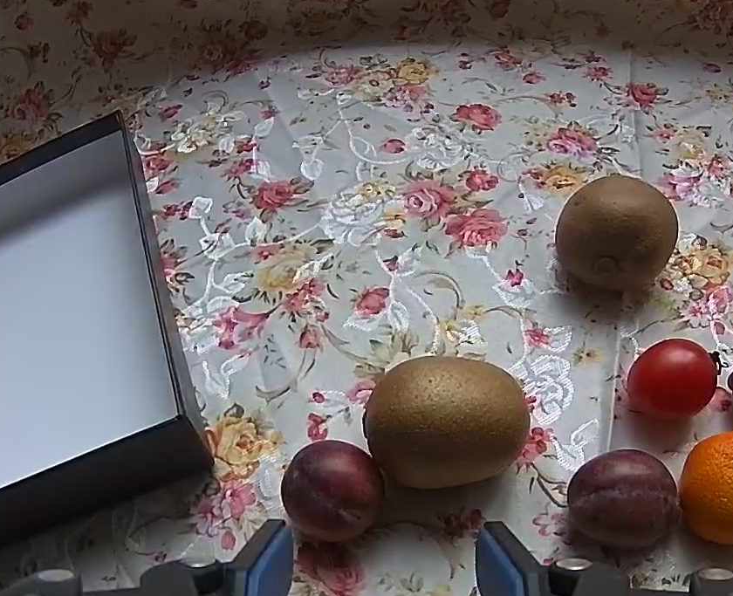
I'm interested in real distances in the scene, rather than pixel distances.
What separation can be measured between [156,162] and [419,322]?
0.201 meters

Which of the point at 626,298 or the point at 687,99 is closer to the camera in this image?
the point at 626,298

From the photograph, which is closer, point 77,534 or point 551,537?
point 551,537

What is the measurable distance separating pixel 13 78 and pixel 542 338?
0.398 meters

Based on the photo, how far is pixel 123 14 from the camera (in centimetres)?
41.9

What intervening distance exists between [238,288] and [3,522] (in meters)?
0.150

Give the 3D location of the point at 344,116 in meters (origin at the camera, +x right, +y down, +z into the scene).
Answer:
(-0.013, -0.107, 0.374)

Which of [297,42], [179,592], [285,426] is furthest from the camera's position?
[297,42]

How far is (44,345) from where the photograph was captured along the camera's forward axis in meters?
0.295

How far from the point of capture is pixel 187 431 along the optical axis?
0.220 metres

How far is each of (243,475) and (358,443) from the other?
0.047 m

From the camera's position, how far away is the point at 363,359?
0.887 feet

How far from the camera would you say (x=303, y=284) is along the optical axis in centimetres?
29.9

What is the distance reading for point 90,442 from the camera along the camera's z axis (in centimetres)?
25.8

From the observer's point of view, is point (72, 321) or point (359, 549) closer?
point (359, 549)

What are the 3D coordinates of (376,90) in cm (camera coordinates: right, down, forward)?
(0.6, -12.8, 38.7)

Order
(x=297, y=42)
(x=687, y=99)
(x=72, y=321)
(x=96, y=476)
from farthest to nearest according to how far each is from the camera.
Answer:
1. (x=297, y=42)
2. (x=687, y=99)
3. (x=72, y=321)
4. (x=96, y=476)

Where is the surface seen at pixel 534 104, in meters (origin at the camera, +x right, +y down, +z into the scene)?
(0.097, -0.116, 0.364)

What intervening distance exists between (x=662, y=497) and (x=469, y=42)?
32.5 centimetres

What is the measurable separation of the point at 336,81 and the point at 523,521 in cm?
29.1

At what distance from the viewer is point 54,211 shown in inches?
14.03

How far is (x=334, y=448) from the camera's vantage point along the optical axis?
21.8 cm

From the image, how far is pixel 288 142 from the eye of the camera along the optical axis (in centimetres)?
36.6
